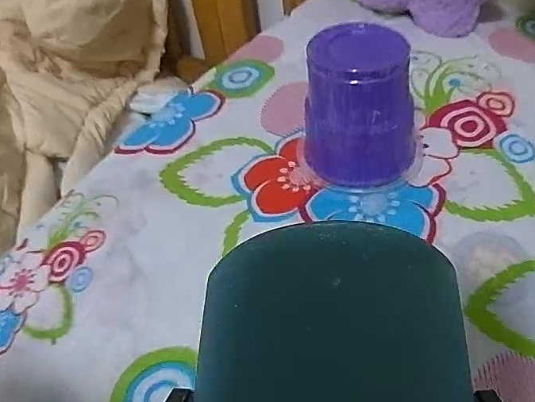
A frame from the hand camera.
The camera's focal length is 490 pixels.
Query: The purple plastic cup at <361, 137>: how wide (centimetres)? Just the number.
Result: 5.7
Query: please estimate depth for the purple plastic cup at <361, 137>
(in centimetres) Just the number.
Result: 24.7
